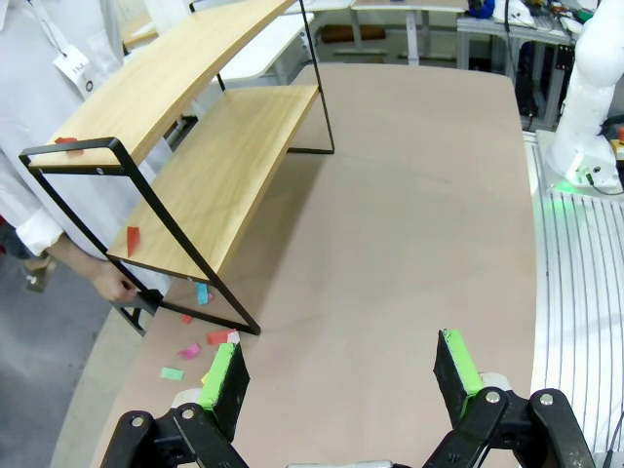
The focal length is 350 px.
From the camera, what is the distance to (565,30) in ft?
4.254

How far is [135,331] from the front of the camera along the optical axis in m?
1.554

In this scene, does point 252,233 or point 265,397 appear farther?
point 252,233

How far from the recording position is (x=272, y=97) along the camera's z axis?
59.4 cm

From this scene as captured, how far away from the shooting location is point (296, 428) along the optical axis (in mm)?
417

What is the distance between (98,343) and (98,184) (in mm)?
1361

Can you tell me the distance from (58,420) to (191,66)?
6.384 ft

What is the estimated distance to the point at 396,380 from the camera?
0.433m

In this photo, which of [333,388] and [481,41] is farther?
[481,41]

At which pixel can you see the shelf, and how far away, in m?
(210, 162), 0.516 m

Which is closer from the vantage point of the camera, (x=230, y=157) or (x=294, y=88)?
(x=230, y=157)

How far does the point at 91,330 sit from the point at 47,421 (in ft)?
2.032

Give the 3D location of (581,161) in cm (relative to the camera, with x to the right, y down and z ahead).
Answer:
(63.0, -18.8, 66.2)

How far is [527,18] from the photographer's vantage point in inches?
51.38

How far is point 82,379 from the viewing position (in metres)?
1.446

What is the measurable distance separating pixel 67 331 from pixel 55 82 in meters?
1.701

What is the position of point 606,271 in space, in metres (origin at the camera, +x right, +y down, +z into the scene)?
(0.622, 0.067, 0.575)

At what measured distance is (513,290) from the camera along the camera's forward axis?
1.536ft
